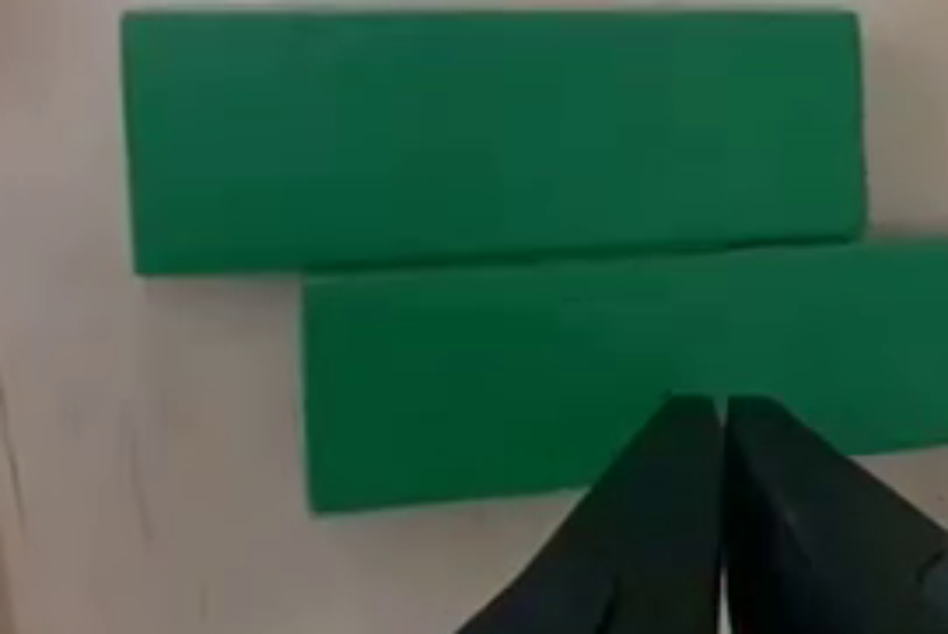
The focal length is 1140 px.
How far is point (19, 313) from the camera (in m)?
0.114
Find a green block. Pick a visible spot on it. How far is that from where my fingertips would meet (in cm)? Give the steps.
Where the fingertips would meet: pixel (728, 453), depth ~ 11.0 cm
Green block: pixel (348, 138), depth ~ 11.3 cm
Ahead = object depth - fingertip depth = 11.3 - 11.0 = 0.3 cm
Right of the fingertips ~ -3.8 cm
Down from the fingertips ~ -3.1 cm
Straight-line distance = sqrt(ahead**2 + right**2 + down**2) = sqrt(0.3**2 + (-3.8)**2 + (-3.1)**2) = 4.9 cm
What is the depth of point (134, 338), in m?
0.118
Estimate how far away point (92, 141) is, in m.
0.116
